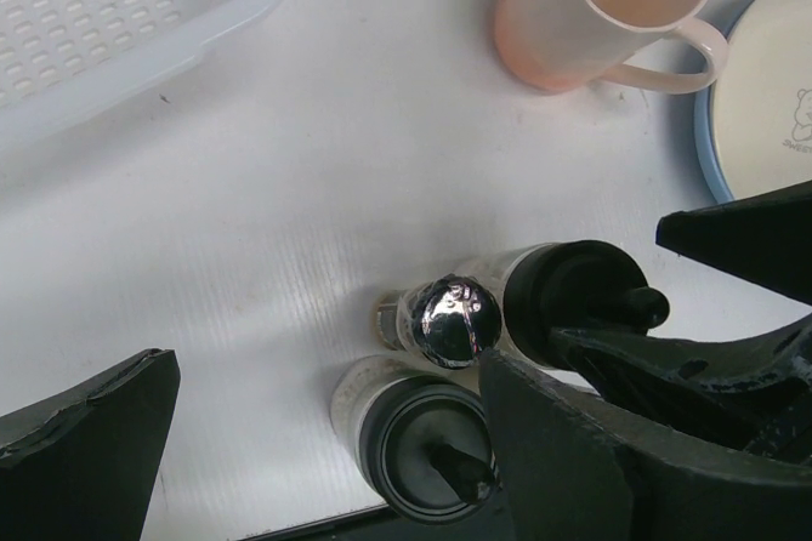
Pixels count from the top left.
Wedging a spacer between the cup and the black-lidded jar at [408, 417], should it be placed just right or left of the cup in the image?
Left.
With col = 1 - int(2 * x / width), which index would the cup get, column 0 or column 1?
Column 0.
